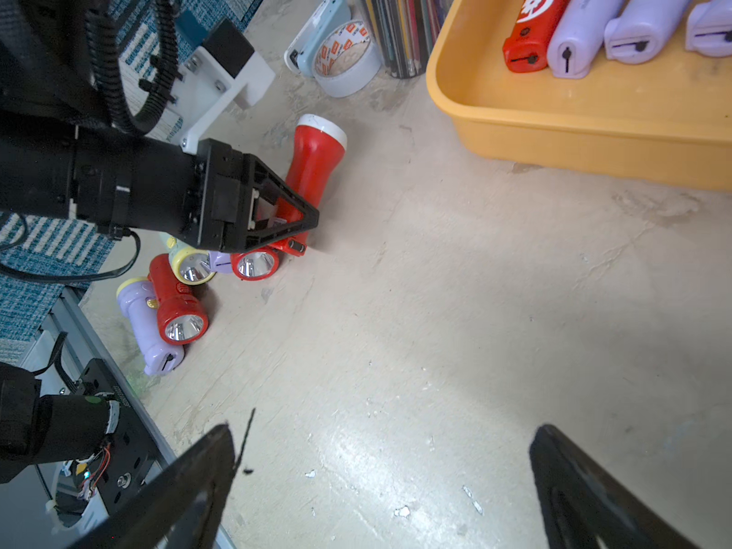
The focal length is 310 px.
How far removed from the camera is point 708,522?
0.146 m

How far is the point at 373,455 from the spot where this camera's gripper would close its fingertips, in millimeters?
160

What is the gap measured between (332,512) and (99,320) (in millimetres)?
465

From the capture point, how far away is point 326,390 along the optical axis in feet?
0.891

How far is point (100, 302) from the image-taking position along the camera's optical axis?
505mm

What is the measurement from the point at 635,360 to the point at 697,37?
211mm

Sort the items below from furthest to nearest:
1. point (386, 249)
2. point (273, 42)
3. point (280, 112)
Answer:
point (273, 42) → point (280, 112) → point (386, 249)

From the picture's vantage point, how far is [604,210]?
0.211 m

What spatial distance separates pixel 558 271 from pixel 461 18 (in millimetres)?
201

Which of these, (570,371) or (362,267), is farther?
(362,267)

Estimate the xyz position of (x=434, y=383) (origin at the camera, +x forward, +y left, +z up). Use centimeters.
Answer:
(23.1, -5.3, -7.6)

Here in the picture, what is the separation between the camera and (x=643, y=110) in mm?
214

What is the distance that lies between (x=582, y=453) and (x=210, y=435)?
0.101 m

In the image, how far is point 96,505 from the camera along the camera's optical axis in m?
0.359

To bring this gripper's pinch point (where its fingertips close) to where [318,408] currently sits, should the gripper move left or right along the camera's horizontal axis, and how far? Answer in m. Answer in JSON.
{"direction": "left", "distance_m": 0.046}

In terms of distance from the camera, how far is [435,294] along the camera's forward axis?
9.91 inches

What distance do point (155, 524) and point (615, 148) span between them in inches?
10.18

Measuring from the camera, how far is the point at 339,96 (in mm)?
390

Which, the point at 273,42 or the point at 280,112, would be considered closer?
the point at 280,112

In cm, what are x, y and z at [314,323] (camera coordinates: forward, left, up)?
(30.0, 4.9, -4.3)

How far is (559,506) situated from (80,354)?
629mm

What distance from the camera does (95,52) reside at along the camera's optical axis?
15.9 cm

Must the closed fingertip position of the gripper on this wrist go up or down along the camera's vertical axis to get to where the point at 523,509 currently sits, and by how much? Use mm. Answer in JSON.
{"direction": "down", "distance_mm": 84}

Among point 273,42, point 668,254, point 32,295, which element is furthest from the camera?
point 32,295

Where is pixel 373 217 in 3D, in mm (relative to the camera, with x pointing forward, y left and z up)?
(307, -8, 53)

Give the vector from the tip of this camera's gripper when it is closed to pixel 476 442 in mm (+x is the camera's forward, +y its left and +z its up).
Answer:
(110, -69, -56)
